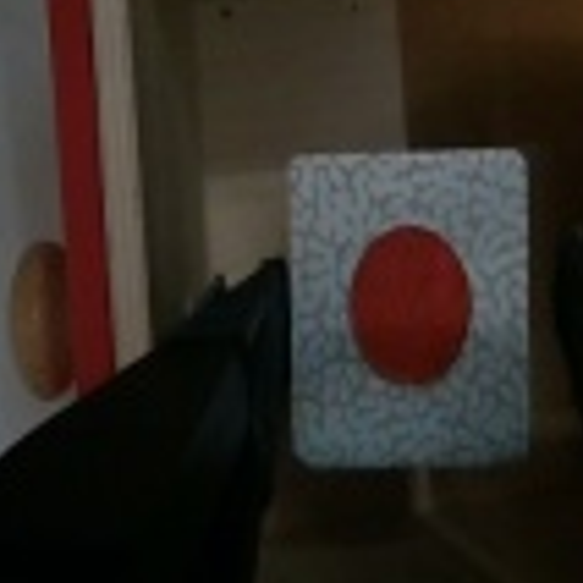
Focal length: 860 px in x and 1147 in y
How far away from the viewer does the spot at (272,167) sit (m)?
Somewhere near 0.227 m.
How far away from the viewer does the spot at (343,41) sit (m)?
Somewhere near 0.225 m.
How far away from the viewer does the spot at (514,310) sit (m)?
Somewhere near 0.119 m.
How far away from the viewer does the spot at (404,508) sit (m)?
Somewhere near 0.231 m.
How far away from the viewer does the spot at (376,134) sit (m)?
Somewhere near 0.228 m.
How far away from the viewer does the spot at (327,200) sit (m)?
Somewhere near 0.121 m.
